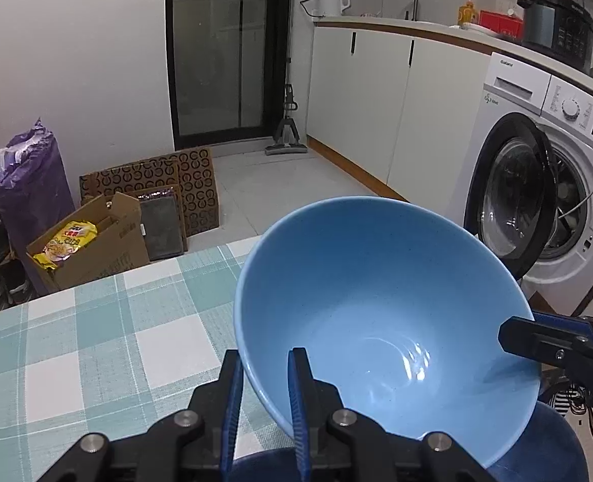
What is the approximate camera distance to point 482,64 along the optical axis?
0.829 metres

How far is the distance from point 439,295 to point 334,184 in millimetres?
1484

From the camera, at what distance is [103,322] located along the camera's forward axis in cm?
30.0

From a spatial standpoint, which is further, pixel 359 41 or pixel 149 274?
pixel 359 41

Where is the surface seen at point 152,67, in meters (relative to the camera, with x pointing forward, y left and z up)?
(0.831, 0.449, 0.590)

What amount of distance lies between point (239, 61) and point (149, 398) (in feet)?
5.861

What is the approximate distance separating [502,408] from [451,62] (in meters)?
1.236

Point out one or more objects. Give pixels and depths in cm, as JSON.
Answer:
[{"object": "light blue ceramic bowl", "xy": [375, 305], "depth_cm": 21.2}, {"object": "green-and-white checked cloth", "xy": [66, 346], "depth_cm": 26.5}]

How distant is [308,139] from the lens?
201.9 centimetres

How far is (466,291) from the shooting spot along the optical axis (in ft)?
0.611

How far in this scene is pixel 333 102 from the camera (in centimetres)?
166.7

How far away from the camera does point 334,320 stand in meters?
0.203

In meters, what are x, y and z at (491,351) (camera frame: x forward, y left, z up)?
(0.157, -0.124, -0.064)

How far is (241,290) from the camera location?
0.134 metres

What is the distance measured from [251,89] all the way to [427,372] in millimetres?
1851

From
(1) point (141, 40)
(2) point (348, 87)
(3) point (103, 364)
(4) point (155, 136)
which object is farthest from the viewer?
(2) point (348, 87)

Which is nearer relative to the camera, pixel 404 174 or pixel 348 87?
pixel 404 174

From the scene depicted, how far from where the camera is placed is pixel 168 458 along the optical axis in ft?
0.172
